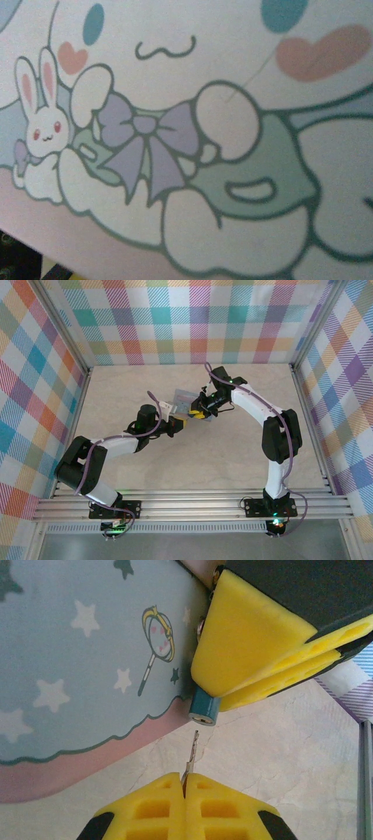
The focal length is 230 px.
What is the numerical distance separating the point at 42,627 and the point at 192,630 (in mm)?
54

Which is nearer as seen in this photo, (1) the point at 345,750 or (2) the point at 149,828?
(2) the point at 149,828

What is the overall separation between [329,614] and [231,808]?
63 millimetres

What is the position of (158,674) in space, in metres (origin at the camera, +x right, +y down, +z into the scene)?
(-0.008, -0.009, 0.075)

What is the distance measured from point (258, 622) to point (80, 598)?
49 mm

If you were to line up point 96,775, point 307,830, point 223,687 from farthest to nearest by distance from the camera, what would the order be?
point 307,830 → point 96,775 → point 223,687

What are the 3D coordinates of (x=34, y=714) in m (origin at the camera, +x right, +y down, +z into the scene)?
(-0.030, 0.003, 0.046)

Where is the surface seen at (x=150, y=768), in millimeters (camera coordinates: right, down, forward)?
(-32, 65, 221)

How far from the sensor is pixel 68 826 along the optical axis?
164 millimetres

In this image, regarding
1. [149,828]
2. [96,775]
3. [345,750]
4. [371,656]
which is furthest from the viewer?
[371,656]

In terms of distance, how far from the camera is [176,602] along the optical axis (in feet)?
0.239

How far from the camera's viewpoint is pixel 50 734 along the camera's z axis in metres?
0.049

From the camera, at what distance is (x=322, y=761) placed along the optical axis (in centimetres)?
37.8

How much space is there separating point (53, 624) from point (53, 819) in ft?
0.555

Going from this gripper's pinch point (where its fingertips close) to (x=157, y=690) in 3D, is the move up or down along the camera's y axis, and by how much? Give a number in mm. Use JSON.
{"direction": "up", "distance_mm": 39}

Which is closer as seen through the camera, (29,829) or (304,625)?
(304,625)

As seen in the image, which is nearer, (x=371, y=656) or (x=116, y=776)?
(x=116, y=776)

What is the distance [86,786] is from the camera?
185 millimetres

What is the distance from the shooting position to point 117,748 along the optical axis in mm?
69

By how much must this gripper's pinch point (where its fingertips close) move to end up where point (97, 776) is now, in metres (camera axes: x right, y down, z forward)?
(-0.073, 0.029, 0.101)

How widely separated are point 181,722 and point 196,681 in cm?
2.3

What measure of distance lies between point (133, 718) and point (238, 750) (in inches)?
9.75

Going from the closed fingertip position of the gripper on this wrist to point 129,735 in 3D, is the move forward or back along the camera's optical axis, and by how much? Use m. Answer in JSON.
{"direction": "back", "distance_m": 0.021}

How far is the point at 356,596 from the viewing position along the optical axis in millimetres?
63

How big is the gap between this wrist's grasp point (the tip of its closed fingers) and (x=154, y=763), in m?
0.139

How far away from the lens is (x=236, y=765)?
0.919ft

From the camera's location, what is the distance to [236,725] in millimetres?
322
